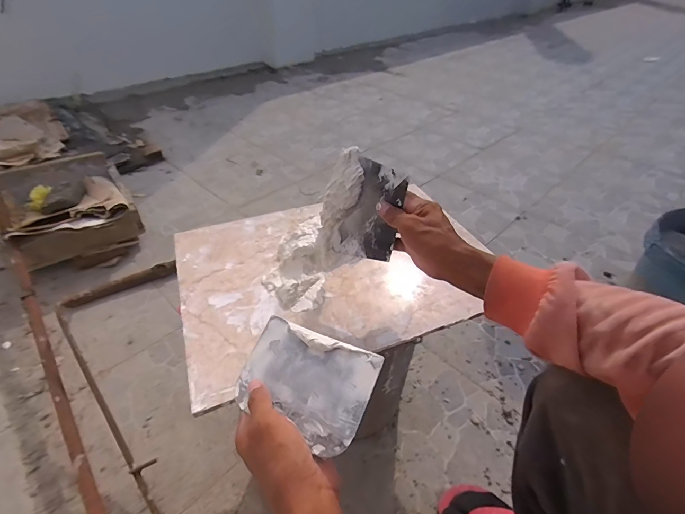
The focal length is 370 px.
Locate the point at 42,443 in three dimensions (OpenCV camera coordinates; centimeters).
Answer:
(-60.0, 37.2, 74.2)

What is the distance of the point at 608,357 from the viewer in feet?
1.027

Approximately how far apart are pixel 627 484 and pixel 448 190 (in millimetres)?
1329

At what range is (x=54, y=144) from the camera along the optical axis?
1629 millimetres

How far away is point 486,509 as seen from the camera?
0.637 metres

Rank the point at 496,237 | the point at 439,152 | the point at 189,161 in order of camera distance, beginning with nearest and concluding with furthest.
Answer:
the point at 496,237
the point at 189,161
the point at 439,152

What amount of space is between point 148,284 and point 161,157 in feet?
2.649

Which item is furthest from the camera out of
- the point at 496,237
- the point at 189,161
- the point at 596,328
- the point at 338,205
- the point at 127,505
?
the point at 189,161

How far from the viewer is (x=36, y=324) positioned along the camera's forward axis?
82.0cm

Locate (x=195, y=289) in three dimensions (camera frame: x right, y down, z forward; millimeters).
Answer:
(-223, 49, 564)

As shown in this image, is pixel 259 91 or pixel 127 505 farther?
pixel 259 91

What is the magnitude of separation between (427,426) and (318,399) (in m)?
0.557

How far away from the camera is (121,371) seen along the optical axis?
861 mm

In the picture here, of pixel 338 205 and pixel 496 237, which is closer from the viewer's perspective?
pixel 338 205

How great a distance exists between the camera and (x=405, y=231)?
431 millimetres

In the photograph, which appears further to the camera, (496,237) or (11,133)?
(11,133)

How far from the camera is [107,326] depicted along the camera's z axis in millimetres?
957

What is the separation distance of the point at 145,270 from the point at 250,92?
1.677 metres

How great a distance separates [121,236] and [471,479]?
3.719ft

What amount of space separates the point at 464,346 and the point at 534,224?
0.729 meters

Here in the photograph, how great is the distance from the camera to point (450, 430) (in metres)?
0.794

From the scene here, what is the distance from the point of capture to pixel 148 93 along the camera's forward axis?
2237 mm

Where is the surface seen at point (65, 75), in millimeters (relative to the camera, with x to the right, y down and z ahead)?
(-1544, -1014, 2071)
